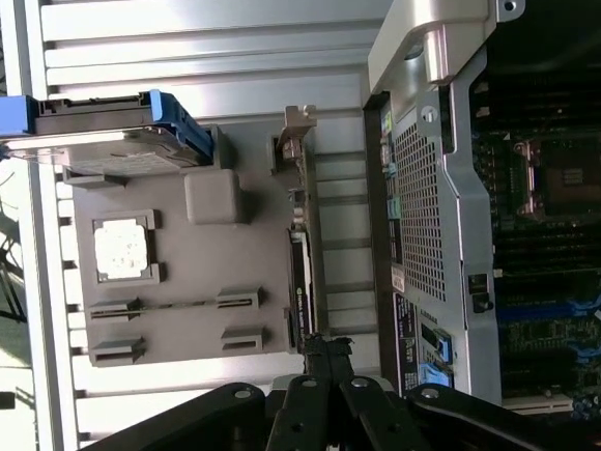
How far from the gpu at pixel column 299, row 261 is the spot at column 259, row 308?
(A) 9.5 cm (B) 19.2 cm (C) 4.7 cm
(A)
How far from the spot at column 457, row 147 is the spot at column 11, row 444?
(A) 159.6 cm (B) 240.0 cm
(A)
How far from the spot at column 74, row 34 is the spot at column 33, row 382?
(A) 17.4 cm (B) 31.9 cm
(B)
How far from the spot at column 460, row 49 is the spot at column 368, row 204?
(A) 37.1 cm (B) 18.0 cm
(B)
